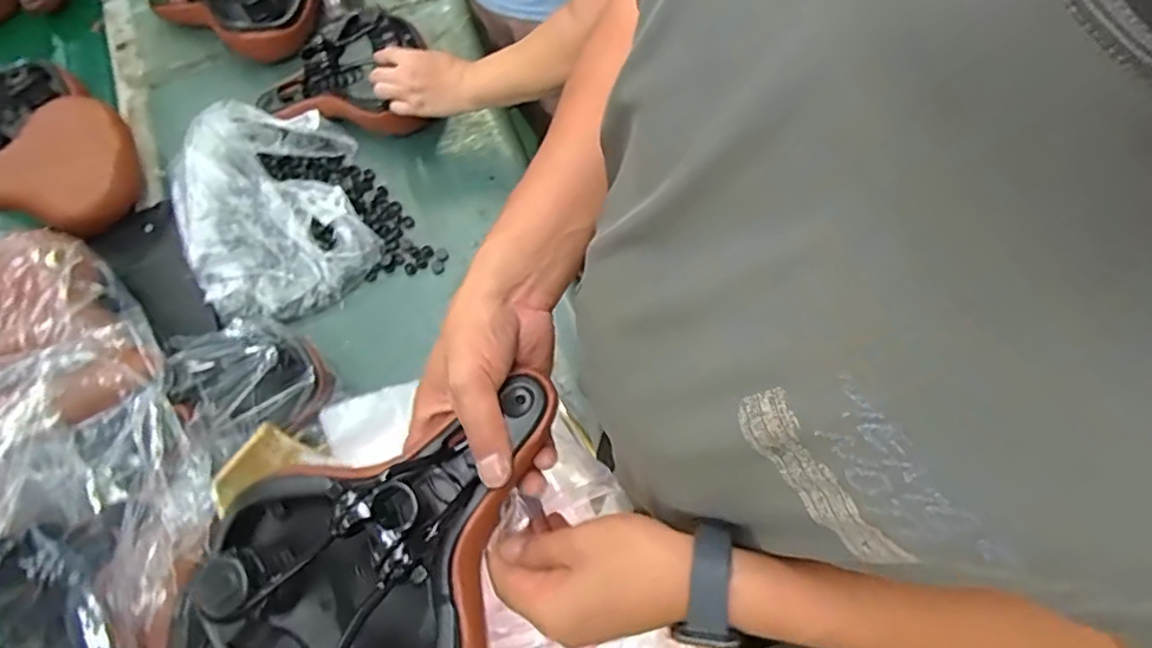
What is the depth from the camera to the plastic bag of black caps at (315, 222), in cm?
88.5
